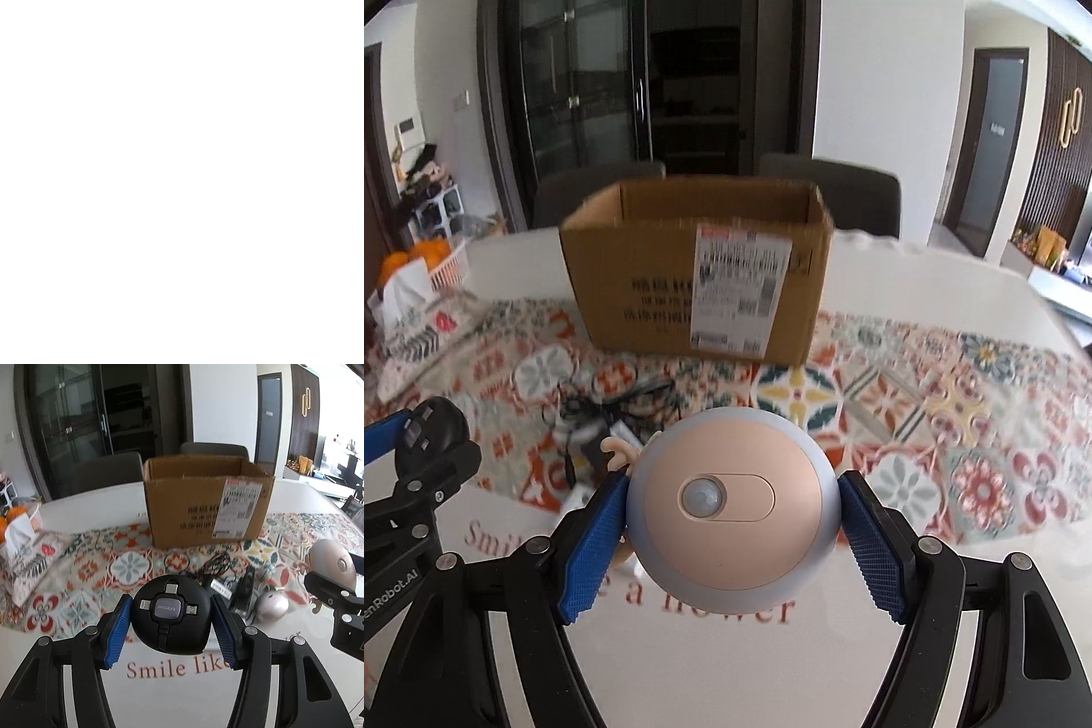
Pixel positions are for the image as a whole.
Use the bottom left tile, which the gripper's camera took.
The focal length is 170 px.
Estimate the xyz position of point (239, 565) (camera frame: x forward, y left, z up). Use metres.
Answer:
(0.327, -0.114, -0.037)

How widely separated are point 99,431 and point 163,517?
147.8cm

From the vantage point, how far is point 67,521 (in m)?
0.473

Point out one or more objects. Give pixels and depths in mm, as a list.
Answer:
- table (173, 700): 158 mm

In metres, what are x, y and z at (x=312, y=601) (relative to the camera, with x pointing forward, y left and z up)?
(0.254, -0.258, -0.103)

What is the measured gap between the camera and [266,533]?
0.398 metres

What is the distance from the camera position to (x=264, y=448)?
3051 millimetres

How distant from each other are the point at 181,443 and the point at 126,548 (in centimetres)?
144.7

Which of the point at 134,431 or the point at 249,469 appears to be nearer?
the point at 249,469

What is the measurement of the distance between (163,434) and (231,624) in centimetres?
172.9

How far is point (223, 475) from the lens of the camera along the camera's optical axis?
15.60 inches

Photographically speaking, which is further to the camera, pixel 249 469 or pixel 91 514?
pixel 91 514

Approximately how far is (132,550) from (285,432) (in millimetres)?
3079

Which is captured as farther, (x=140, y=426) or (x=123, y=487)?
(x=140, y=426)

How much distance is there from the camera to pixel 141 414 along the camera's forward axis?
98.31 inches

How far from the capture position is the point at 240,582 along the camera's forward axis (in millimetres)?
274

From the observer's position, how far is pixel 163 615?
0.317ft

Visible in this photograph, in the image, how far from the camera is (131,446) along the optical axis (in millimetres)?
2785
